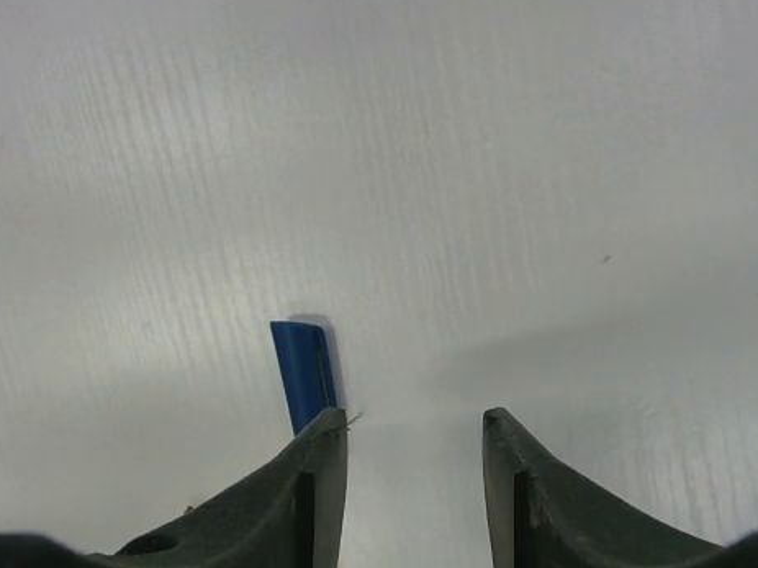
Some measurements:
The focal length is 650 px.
(1) The gripper needs to line up with the blue-ended pen near <303, 357>; what side-to-side move does that take? Give it in inches.
Solution: Left: 1.2 in.
(2) What is the projected distance from the fingertips to the blue-ended pen near <303, 357> along the approach direction? Give it in inches.
Solution: 1.3 in.
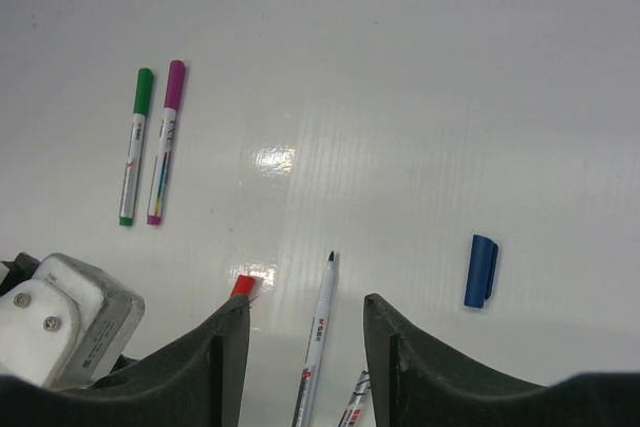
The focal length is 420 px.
(3) The gripper needs to line up with the blue cap near <484, 248>; what side-to-side move does that take? Give it in inches.
Solution: Right: 4.0 in.
(4) What is the projected distance from the fingertips to the blue cap near <484, 248> along the approach direction? Give it in inches.
Solution: 2.8 in.
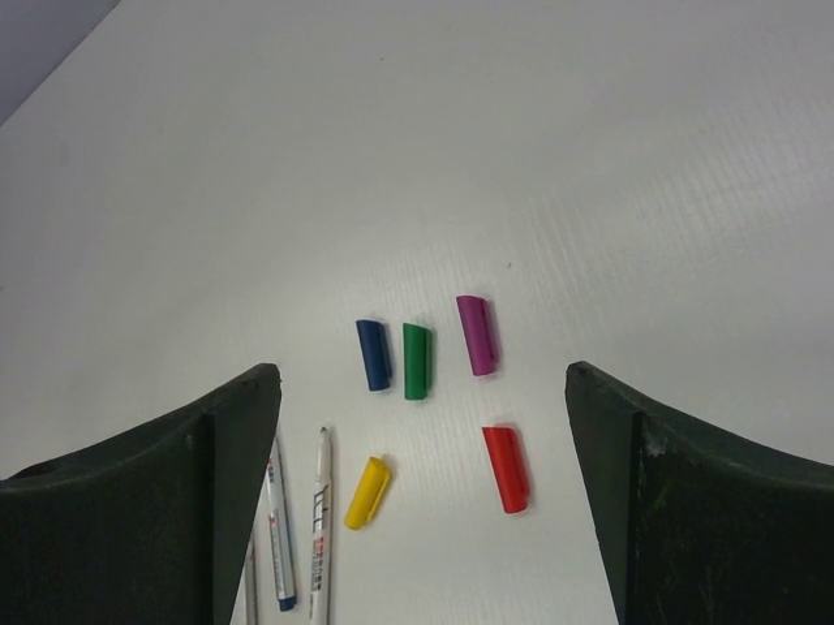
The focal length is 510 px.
(5) The gripper needs to line up with the magenta cap near <473, 309>; what side-to-side move does that take? Give it in inches.
Solution: Right: 1.0 in.
(6) What is the projected distance from the fingertips to the red cap near <502, 439> along the approach direction? Give it in inches.
Solution: 1.1 in.
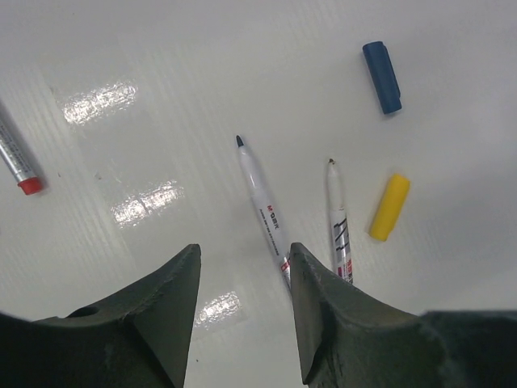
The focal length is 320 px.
(7) The gripper needs to line up with the pen near <261, 197>; what side-to-side move does that take? Give it in inches.
Solution: Right: 0.3 in.
(8) What is the projected distance from the fingertips to the red cap near <31, 186> along the approach direction? Give it in inches.
Solution: 1.8 in.
